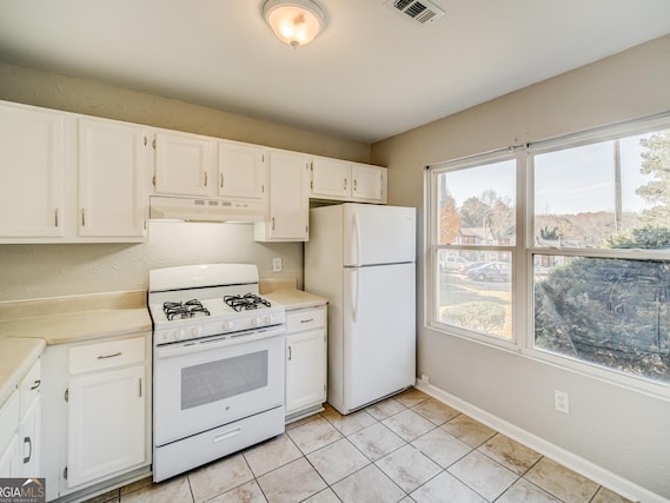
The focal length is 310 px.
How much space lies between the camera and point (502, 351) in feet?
7.62

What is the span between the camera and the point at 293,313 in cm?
245

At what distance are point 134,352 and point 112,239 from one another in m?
0.75

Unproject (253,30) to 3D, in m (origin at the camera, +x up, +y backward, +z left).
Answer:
(1.17, -1.64, 0.42)

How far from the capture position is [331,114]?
9.01 feet

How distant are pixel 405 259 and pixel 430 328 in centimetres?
70

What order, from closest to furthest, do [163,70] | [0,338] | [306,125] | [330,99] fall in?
[0,338], [163,70], [330,99], [306,125]

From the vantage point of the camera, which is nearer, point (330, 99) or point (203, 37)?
point (203, 37)

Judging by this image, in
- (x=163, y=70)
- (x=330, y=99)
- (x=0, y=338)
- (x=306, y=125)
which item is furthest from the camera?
(x=306, y=125)

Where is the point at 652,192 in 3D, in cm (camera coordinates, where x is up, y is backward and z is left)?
(33, -166, -179)

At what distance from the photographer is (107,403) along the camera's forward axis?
1792 mm

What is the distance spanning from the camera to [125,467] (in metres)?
1.84

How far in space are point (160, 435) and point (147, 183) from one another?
1.59 metres

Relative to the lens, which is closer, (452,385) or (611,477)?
(611,477)

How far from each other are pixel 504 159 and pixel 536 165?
0.25 metres

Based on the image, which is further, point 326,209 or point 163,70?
point 326,209

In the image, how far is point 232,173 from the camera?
2415mm

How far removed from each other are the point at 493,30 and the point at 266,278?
2.46 metres

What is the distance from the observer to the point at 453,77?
2057mm

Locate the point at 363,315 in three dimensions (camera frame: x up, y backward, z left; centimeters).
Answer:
(-53, -257, -24)

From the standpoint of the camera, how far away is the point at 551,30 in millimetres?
1564

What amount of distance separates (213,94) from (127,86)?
0.58m

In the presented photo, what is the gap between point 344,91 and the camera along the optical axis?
2.30 m
